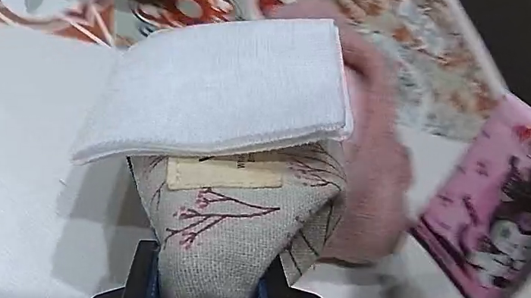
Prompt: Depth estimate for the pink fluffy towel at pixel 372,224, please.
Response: 182 millimetres

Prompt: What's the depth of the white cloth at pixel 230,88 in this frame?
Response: 121 millimetres

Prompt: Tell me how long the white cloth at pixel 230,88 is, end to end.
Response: 67 millimetres

